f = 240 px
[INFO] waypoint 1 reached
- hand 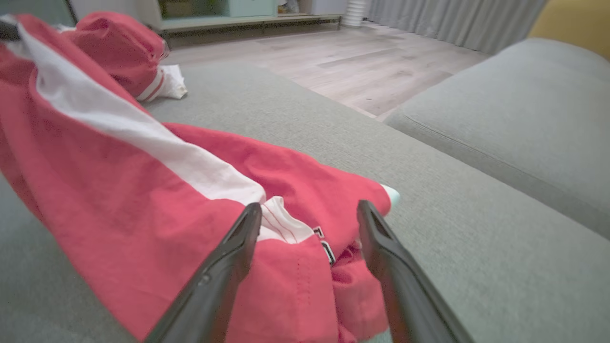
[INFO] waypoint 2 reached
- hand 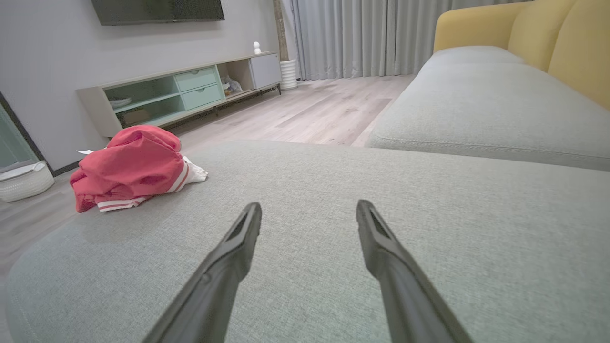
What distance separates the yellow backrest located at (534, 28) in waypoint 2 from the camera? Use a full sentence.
The yellow backrest located at (534, 28) in waypoint 2 is at a depth of 1274 millimetres.

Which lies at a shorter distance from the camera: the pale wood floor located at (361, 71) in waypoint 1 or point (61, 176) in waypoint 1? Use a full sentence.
For the pale wood floor located at (361, 71) in waypoint 1 versus point (61, 176) in waypoint 1, closer to the camera is point (61, 176) in waypoint 1.

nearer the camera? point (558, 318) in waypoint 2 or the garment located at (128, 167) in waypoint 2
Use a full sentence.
In the comparison between point (558, 318) in waypoint 2 and the garment located at (128, 167) in waypoint 2, the closer to the camera is point (558, 318) in waypoint 2.

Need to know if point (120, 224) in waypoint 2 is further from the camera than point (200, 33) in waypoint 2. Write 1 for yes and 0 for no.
0

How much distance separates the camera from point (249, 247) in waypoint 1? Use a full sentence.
Measured from the camera, point (249, 247) in waypoint 1 is 87 millimetres away.

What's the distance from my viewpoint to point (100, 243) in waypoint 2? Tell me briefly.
The scene depth at point (100, 243) in waypoint 2 is 297 millimetres.

